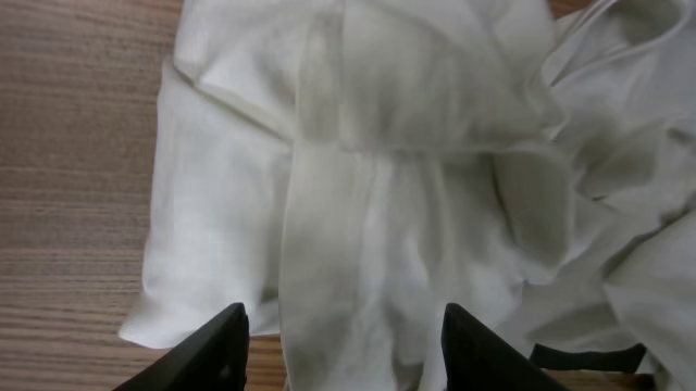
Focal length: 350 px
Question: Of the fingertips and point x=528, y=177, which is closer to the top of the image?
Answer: point x=528, y=177

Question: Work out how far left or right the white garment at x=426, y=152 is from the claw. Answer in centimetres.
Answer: right: 4 centimeters

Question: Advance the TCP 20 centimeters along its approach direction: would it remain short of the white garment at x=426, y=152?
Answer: no

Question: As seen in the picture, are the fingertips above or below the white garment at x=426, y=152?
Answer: below

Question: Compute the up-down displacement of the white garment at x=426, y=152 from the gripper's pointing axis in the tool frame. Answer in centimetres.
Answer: up: 2 centimeters

